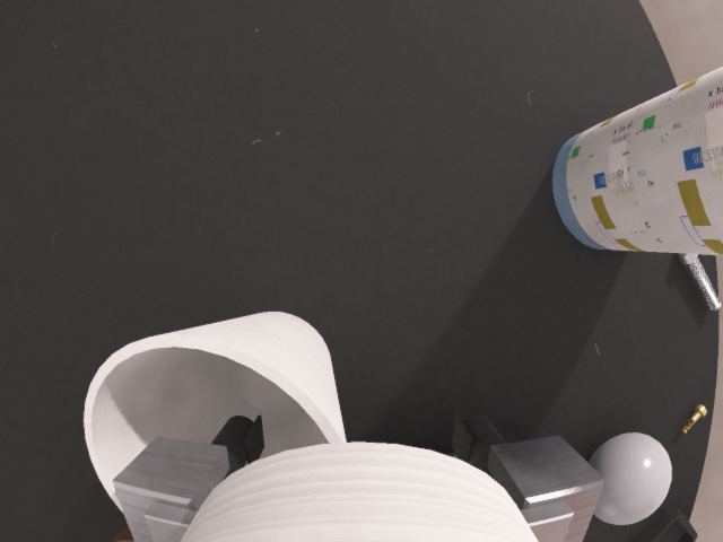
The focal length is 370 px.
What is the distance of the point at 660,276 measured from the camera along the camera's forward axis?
0.601 ft

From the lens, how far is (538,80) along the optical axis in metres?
0.17

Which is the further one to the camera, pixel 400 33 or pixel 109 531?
pixel 109 531

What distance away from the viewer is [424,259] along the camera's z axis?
18.1cm

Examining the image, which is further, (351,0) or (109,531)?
(109,531)

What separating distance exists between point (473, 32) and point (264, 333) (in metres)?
0.19

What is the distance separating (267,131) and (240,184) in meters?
0.03

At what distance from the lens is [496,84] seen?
17.4 cm

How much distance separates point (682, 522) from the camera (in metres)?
0.18

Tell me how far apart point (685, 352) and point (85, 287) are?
40.2cm

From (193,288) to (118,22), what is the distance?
7.47 inches

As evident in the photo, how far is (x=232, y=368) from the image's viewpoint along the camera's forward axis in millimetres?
180

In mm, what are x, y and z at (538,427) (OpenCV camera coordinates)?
(105, 93, 189)

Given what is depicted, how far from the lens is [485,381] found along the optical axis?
0.19 meters

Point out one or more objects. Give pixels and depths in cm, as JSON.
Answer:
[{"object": "bolt", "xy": [700, 279], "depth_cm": 17.3}, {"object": "cup", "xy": [212, 390], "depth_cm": 16.2}, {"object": "ball", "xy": [630, 478], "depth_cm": 14.2}]

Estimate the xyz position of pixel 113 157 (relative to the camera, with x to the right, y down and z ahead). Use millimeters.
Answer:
(-145, -66, 175)

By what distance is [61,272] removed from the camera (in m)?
0.18
